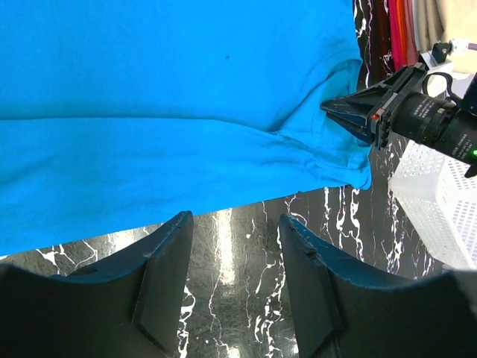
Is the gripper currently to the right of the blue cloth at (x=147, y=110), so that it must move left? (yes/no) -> Yes
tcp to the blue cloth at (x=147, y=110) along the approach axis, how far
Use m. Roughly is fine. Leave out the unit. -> 0.16
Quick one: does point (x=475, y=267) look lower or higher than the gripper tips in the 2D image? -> Lower
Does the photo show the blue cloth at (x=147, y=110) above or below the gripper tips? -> Above
